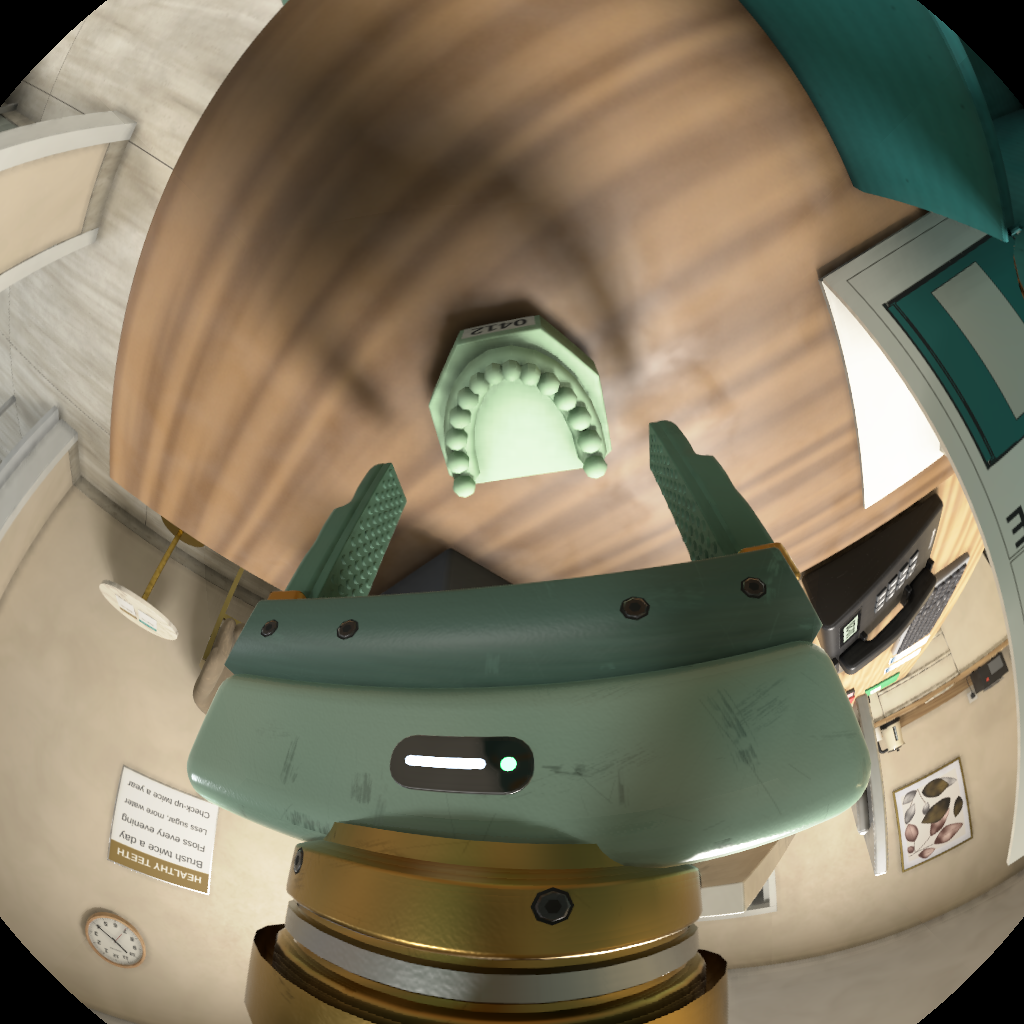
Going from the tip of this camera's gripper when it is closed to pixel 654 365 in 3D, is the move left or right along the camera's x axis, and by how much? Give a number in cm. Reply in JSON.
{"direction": "right", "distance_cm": 5.9}

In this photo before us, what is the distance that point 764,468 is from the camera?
0.193m

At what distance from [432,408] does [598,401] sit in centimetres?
6.8

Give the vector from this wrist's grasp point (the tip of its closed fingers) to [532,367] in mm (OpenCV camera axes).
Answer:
(4, -31, -22)

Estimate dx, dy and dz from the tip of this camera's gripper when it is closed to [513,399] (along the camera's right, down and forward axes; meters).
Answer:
(-0.002, -0.026, 0.001)

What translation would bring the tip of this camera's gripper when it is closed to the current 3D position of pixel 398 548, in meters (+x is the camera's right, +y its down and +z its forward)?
(-0.077, 0.043, 0.096)

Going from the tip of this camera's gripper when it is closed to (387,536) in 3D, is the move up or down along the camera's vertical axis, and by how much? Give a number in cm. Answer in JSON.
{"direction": "down", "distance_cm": 2.8}

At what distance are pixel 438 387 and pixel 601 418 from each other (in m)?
0.068

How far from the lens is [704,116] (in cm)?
7.6

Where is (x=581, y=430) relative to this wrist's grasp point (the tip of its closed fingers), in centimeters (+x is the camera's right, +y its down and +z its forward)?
(2.3, -1.2, -0.6)

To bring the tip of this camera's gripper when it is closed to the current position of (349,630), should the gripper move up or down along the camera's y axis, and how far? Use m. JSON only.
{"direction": "down", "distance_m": 0.041}

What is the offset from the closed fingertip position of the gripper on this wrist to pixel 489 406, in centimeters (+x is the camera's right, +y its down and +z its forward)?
(-1.2, -2.3, 0.3)

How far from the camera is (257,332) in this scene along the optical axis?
140mm

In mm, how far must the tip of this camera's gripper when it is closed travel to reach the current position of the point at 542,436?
21

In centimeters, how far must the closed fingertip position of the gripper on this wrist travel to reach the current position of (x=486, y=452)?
2.6

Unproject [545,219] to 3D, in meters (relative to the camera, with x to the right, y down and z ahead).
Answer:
(0.012, -0.104, 0.113)

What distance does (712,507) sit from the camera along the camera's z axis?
0.093 metres

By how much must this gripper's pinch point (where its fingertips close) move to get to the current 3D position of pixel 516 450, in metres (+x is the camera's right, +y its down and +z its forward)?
(-0.001, -0.008, 0.019)

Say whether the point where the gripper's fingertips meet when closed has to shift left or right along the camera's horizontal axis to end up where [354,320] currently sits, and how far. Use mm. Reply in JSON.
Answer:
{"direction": "left", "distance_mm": 68}

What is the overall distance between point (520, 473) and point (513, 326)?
69mm
